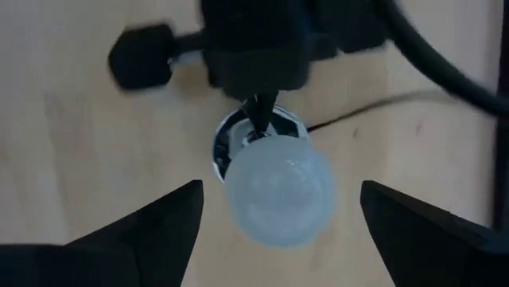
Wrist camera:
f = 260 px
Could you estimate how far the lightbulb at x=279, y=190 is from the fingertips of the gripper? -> Around 1.7 centimeters.
